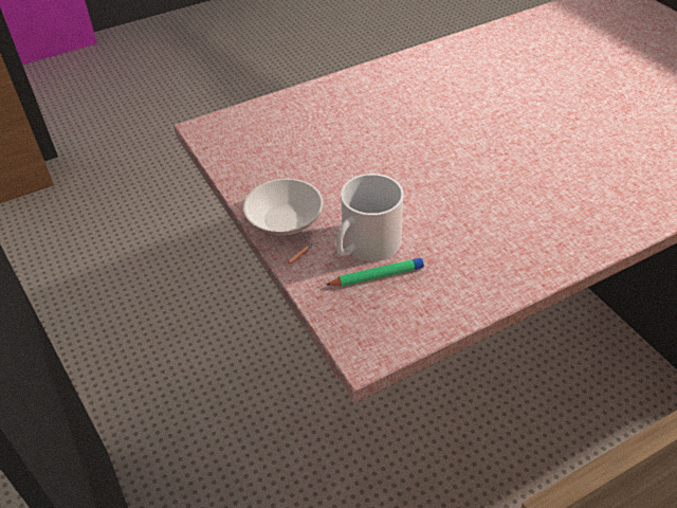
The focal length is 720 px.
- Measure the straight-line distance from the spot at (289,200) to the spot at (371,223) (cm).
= 19.8
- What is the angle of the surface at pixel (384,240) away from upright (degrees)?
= 0
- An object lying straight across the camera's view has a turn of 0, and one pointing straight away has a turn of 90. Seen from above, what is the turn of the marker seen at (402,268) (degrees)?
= 16
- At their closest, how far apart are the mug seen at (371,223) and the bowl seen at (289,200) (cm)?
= 3.8
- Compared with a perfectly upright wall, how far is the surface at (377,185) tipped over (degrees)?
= 0
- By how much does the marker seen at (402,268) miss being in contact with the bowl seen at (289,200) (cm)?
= 9.9
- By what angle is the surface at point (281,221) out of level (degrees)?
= 0
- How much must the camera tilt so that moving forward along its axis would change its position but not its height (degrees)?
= 46
